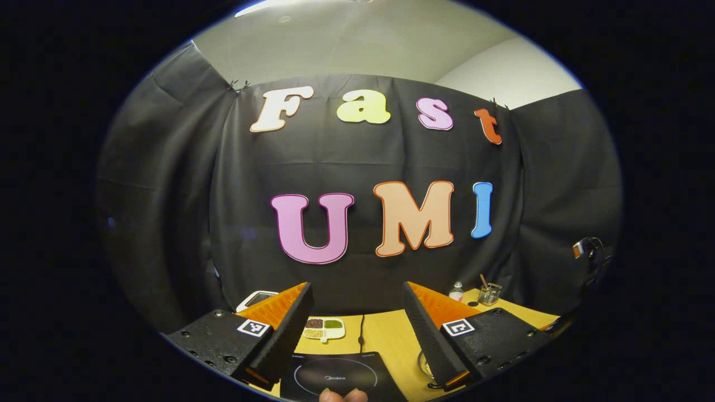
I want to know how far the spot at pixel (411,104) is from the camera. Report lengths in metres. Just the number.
0.70
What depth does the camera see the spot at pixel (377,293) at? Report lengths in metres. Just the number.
0.66
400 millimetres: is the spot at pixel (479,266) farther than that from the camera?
Yes.
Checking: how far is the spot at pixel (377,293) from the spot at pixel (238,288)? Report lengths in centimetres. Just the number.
64
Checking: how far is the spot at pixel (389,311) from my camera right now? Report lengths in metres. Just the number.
0.66
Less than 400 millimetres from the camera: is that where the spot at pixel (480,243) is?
No.
